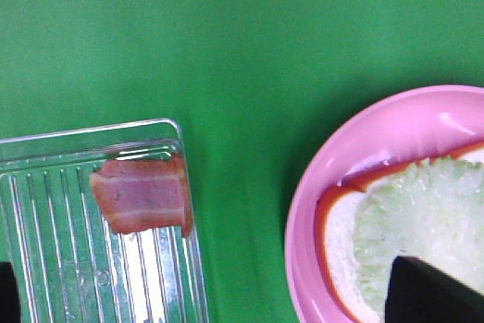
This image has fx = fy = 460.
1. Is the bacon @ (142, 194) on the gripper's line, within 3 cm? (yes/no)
no
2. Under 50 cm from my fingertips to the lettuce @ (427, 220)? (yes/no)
yes
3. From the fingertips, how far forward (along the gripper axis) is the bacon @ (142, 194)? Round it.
Estimated 18 cm.
